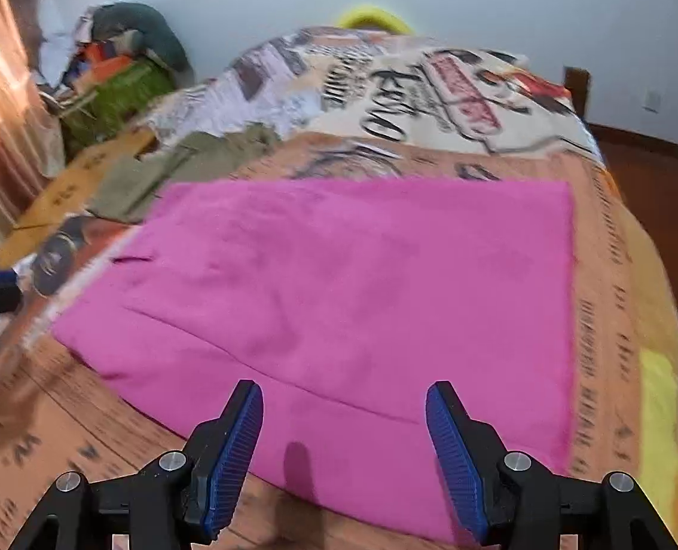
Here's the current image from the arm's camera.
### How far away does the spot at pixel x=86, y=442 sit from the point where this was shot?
142mm

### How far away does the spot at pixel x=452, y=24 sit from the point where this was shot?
1163mm

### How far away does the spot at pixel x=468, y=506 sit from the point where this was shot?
66mm

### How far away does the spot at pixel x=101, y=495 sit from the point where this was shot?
61mm

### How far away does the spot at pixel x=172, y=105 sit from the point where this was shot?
985mm

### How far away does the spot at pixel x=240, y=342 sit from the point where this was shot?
191mm

